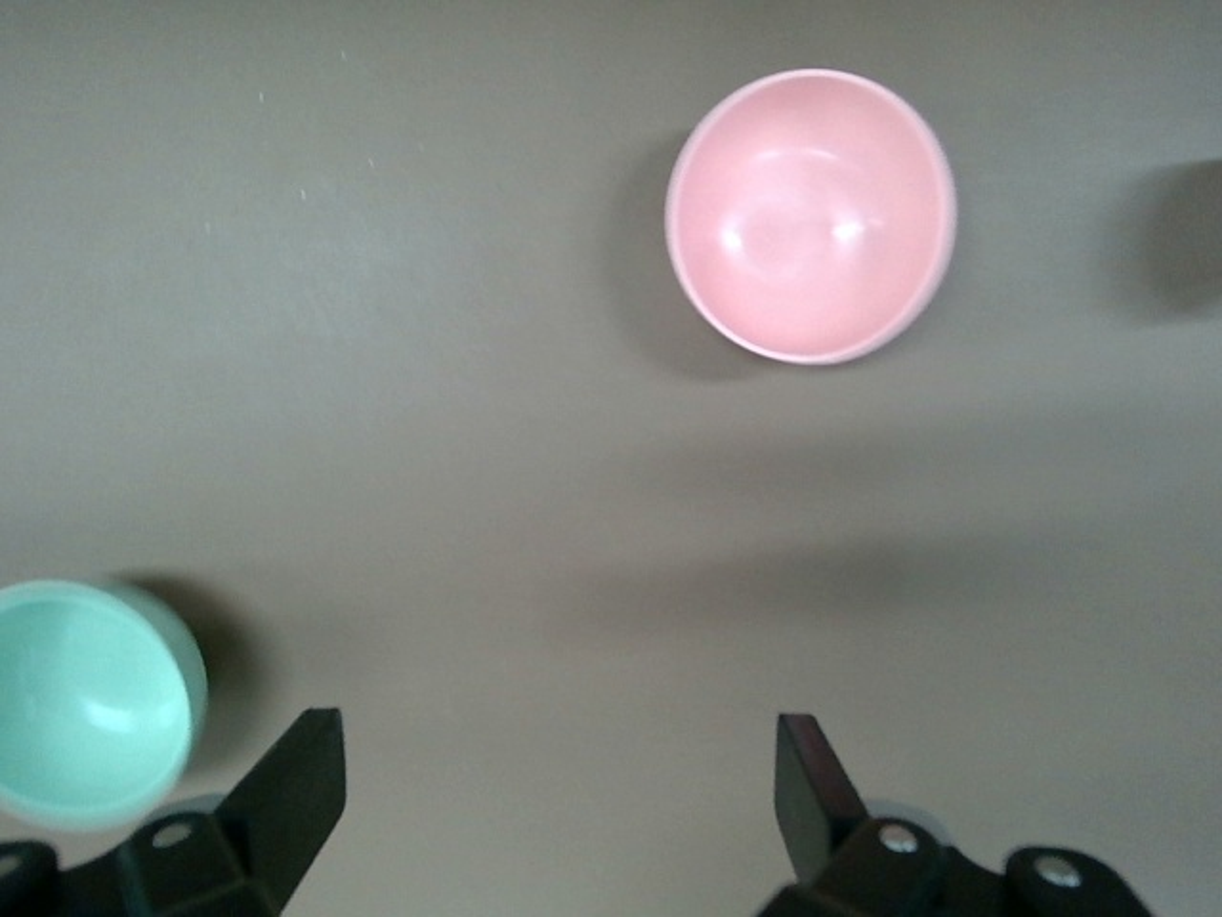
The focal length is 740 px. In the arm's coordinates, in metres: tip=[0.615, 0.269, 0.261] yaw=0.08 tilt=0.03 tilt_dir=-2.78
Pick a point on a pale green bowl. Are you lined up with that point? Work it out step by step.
Pale green bowl: at (104, 682)
Spot straight below the gripper: (604, 507)
Error right in the picture ≈ -0.297 m
Error up in the picture ≈ -0.101 m
Picture right, in the arm's axes = (cos(yaw), sin(yaw)) = (cos(0.08), sin(0.08)) = (0.997, 0.080)
Picture up, in the arm's axes = (-sin(yaw), cos(yaw)) = (-0.080, 0.997)
Move = error right × picture right + error up × picture up = -0.297 × (0.997, 0.080) + (-0.101) × (-0.080, 0.997) = (-0.288, -0.124) m
Target = tip + move = (0.615, 0.269) + (-0.288, -0.124) = (0.327, 0.145) m
Length of the move = √((-0.288)² + (-0.124)²) = 0.314 m
Lined up (within 0.02 m)? 0.314 ≥ 0.02, so no
